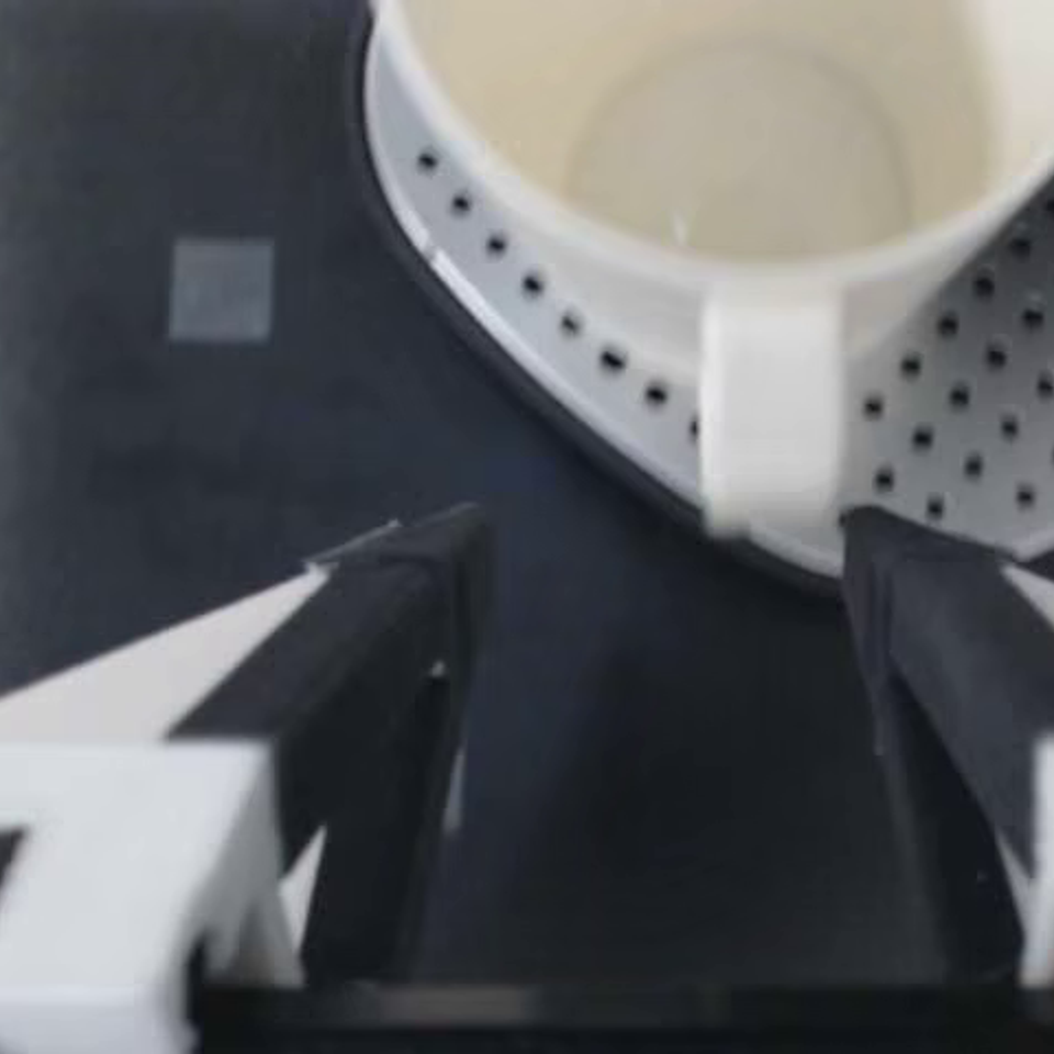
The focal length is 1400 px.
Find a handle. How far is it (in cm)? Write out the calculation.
Position in the image: (776, 361)
Endpoints: (774, 297), (774, 521)
Span in pixels = 521 − 297 = 224 px
True span ≈ 2.5 cm
Distance from the camera = focal length × true span ÷ span in pixels = 1400 × 2.5 ÷ 224 = 15.6 cm
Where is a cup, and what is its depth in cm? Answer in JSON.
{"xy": [752, 181], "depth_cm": 22.8}
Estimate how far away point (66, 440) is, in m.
0.259
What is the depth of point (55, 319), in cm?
26.1
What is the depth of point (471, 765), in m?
0.252
